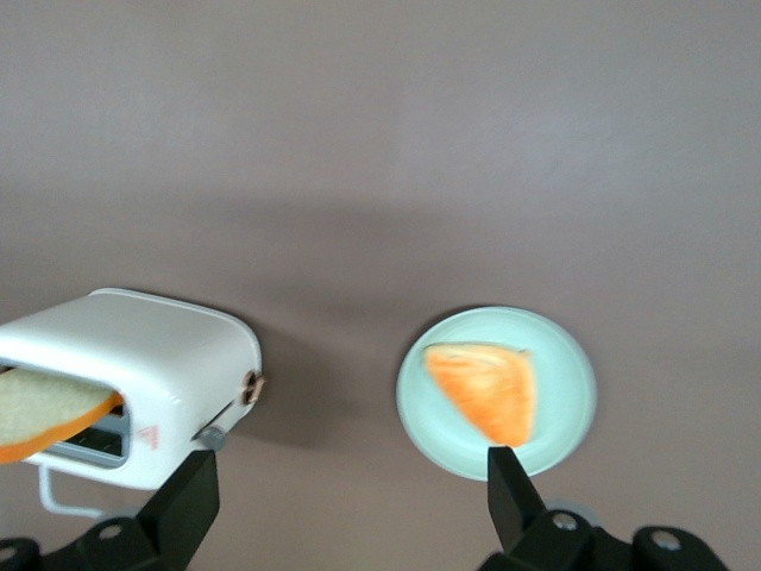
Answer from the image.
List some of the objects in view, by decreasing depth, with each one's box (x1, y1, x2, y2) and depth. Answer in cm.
light green plate: [397, 307, 596, 481]; 48.0 cm
toasted bread slice: [423, 344, 536, 447]; 46.1 cm
white toaster: [0, 288, 263, 489]; 40.6 cm
toasted bread slice: [0, 369, 122, 464]; 37.0 cm

